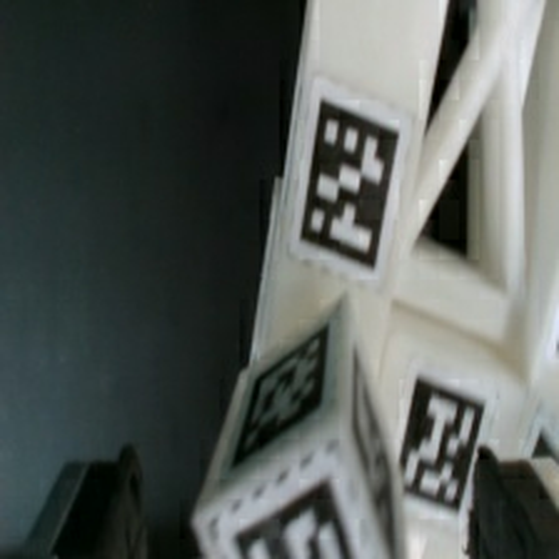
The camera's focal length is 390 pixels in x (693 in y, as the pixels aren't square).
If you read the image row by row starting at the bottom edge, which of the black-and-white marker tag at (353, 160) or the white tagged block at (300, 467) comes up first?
the white tagged block
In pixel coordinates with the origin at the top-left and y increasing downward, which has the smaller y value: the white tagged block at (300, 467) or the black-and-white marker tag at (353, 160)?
the black-and-white marker tag
